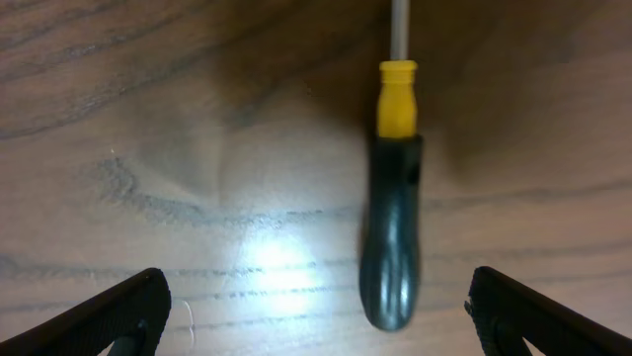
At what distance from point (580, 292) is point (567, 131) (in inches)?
2.97

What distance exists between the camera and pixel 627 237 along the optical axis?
0.426ft

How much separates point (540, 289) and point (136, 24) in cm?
18.7

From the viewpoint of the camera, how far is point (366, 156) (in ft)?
0.382

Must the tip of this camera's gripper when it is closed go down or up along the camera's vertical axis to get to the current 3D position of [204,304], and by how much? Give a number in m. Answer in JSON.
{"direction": "down", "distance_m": 0.020}

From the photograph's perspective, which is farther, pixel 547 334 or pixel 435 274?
pixel 435 274

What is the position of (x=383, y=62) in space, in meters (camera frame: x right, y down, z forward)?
(0.022, -0.035, 0.098)

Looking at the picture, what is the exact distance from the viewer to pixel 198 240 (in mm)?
127

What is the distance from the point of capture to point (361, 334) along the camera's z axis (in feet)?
0.475

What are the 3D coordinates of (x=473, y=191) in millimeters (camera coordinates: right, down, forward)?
(61, 6, 122)

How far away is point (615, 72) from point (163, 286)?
0.162m

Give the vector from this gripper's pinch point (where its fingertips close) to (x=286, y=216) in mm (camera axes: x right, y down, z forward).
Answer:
(-10, -20, 29)

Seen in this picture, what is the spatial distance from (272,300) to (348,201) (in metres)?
0.056

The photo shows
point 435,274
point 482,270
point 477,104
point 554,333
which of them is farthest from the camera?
point 435,274

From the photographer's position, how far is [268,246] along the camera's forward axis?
0.129m

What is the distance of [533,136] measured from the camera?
0.115m

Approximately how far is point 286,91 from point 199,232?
2.55 inches

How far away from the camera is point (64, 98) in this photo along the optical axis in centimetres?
10.8

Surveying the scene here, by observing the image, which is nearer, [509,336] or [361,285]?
[509,336]

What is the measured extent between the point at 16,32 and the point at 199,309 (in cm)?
11.9

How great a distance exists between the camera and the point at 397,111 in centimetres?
9.9

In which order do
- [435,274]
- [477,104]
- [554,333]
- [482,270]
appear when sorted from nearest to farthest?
[554,333]
[482,270]
[477,104]
[435,274]

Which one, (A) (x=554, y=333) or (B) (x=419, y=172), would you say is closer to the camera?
(A) (x=554, y=333)

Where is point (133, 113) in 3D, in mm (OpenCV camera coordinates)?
(-62, -22, 110)

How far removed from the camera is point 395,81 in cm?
9.8

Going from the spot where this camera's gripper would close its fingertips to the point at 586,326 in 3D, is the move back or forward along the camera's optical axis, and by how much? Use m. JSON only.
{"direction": "back", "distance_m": 0.034}

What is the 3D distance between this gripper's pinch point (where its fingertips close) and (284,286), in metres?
0.044
